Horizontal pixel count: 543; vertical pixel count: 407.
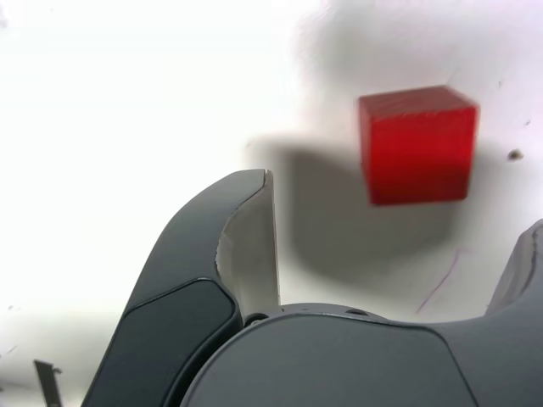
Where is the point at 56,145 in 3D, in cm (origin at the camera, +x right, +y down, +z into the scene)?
(-13.0, -3.6, 20.1)

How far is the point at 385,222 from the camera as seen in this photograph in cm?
19.5

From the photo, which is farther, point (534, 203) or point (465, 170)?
point (534, 203)

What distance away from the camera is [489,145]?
16.5 centimetres

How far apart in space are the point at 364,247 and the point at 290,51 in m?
0.121

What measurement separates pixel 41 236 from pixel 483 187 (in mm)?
291

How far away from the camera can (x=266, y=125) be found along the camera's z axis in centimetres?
17.6

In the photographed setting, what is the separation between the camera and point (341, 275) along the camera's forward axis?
220 mm

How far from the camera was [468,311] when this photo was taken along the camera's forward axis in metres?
0.220

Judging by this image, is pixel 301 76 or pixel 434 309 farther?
pixel 434 309

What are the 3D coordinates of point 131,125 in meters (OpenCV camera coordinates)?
(-0.078, -0.045, 0.187)

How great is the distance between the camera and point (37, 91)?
18.5 cm

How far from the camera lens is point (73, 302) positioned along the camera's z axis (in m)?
0.272

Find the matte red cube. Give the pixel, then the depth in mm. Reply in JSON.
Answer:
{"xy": [419, 151], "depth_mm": 131}

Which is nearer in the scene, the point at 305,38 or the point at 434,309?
the point at 305,38

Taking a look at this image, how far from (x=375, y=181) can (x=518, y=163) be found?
8.8 centimetres

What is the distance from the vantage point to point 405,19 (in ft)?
0.471

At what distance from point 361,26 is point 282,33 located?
36mm
